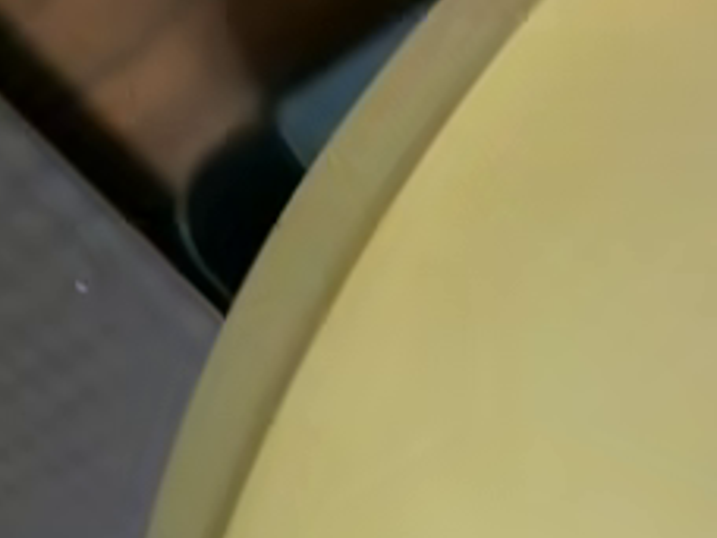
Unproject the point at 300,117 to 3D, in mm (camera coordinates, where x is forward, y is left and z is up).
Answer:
(257, 15, 36)

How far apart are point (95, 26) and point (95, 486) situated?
0.20 metres

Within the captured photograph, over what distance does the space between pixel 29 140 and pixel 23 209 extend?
0.095 feet

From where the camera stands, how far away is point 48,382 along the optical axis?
0.35 meters

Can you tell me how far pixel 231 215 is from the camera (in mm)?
278

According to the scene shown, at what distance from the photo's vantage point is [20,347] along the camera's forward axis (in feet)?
1.12

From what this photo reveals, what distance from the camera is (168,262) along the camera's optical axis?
29.7 centimetres

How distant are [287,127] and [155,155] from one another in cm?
4.0

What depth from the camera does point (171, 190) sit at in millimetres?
283

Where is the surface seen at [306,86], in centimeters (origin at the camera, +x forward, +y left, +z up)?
(24.8, 1.3, 4.2)

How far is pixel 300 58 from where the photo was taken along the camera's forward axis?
0.25 m

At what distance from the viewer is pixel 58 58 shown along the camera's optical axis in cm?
26.4

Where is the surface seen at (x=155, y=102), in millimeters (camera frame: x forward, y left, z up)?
(265, 53, 43)

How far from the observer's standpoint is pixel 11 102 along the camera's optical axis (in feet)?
0.90

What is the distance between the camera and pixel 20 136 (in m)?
0.28
